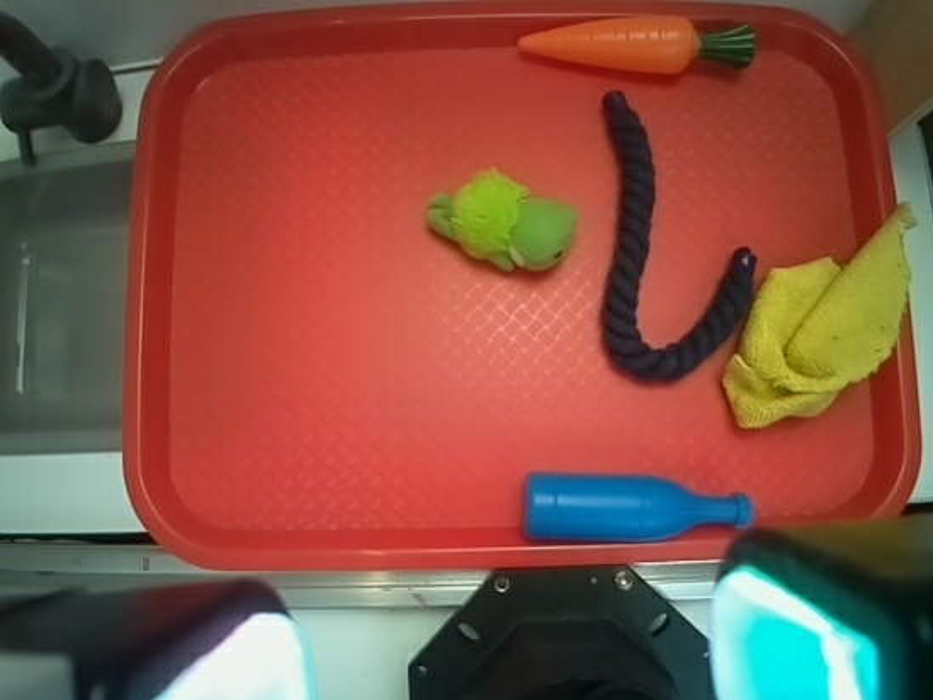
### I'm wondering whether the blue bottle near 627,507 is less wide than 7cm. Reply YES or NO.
YES.

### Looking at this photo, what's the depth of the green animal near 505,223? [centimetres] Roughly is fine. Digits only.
26

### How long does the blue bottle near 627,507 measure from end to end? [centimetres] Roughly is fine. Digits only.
11

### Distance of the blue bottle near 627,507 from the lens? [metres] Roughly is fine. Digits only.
0.26

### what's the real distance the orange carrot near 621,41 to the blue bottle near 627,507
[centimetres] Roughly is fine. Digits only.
24

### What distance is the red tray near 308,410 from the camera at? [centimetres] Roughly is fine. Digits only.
29

